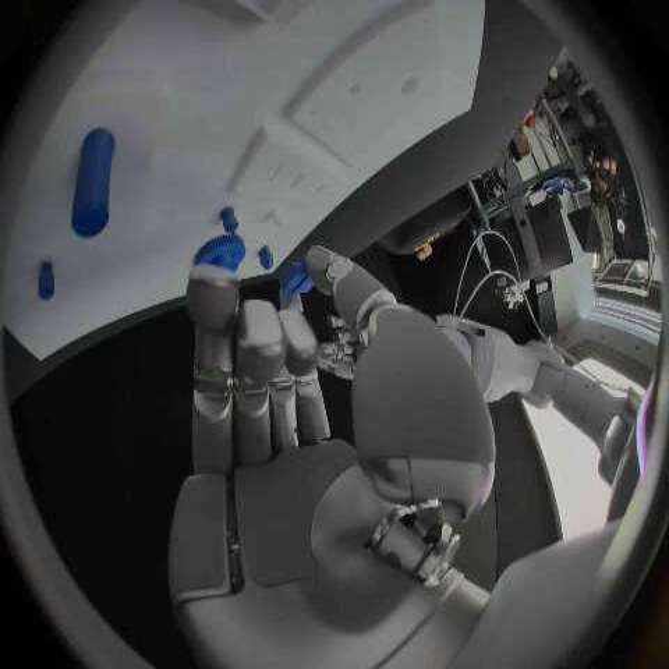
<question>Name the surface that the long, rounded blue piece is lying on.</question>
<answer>A white surface</answer>
<question>What's the z-distance of the spot at column 215, row 251 from the camera?</question>
<answer>0.170 m</answer>
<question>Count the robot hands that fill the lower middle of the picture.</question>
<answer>One</answer>
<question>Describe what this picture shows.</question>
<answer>A fisheye view shows a grey robot hand reaching toward small blue parts at the edge of a white surface, with cables and equipment in the background.</answer>
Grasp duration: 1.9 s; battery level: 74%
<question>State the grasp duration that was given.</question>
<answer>1.9 s</answer>
